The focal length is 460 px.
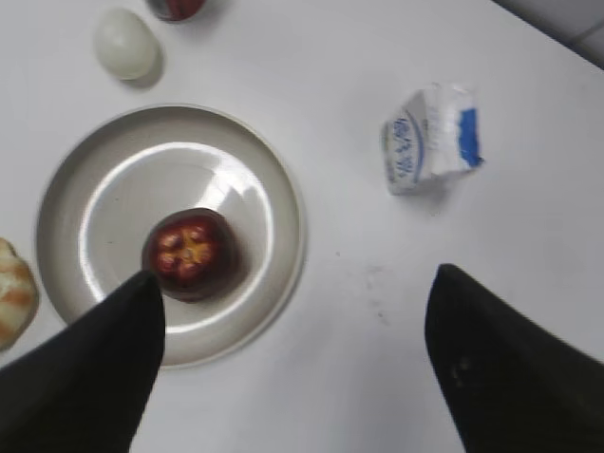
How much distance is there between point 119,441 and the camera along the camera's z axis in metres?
0.094

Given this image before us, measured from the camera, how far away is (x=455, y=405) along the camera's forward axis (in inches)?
4.34

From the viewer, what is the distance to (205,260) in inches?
12.83

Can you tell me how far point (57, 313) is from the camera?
1.158ft

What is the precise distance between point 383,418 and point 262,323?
122 mm

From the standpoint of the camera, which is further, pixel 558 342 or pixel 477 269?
pixel 477 269

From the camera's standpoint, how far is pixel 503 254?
39.2cm

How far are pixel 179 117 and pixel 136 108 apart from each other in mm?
32

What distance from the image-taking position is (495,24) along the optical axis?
0.404 meters

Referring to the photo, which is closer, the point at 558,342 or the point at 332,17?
the point at 558,342

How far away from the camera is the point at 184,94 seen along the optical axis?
1.272 ft

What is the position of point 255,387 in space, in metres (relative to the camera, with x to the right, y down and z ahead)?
(-0.036, 0.127, 0.374)

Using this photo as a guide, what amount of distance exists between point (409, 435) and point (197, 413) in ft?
0.552

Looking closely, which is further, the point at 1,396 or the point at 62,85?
the point at 62,85

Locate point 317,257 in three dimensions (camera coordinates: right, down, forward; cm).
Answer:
(1.3, 2.6, 38.2)

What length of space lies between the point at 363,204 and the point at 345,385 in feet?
0.477

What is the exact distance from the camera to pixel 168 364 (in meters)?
0.358

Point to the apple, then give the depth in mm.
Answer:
(190,254), 324 mm

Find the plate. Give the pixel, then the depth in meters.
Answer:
(103, 198), 0.374 meters
